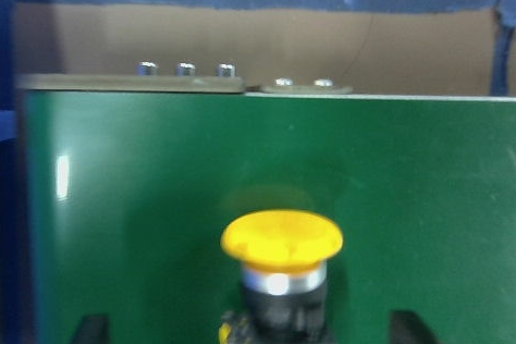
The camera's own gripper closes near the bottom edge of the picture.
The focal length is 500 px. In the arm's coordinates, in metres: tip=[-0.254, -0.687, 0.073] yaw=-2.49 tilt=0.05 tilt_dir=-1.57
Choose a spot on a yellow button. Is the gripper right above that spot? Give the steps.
Yellow button: pixel (274, 241)
Where the gripper would land: (242, 312)
Gap right in the image ≈ 0.010 m
Gap up in the image ≈ 0.026 m
Image right, in the arm's axes = (cos(yaw), sin(yaw)) = (cos(-2.49), sin(-2.49)) = (-0.795, -0.606)
Image up, in the arm's axes = (-sin(yaw), cos(yaw)) = (0.606, -0.795)
Move = gap right · image right + gap up · image up = 0.010 · (-0.795, -0.606) + 0.026 · (0.606, -0.795) = (0.008, -0.027) m
Goal = tip + move = (-0.254, -0.687) + (0.008, -0.027) = (-0.246, -0.714) m
Length of the move = √(0.008² + (-0.027)²) = 0.028 m
Lined up (within 0.02 m)? 0.028 ≥ 0.02, so no
